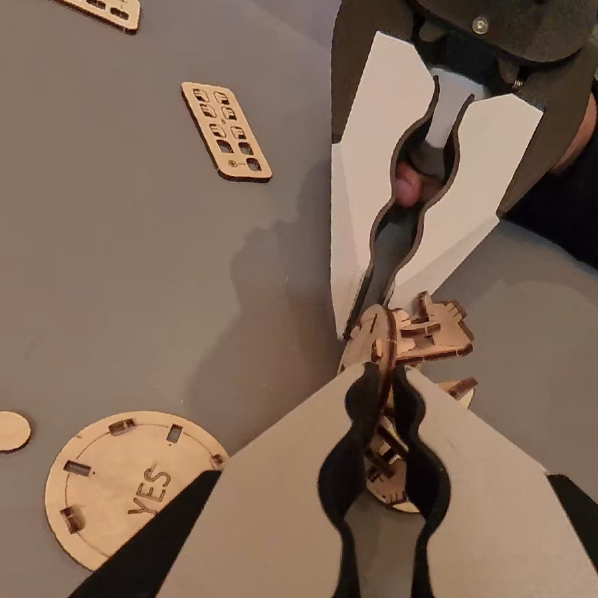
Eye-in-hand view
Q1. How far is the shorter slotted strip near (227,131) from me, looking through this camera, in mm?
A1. 275

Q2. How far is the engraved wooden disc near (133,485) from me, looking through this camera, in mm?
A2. 161

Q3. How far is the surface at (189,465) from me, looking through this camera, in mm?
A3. 170

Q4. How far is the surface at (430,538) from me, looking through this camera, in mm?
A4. 74

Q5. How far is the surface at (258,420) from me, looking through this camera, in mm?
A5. 192

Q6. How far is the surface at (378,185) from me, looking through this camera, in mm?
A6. 192

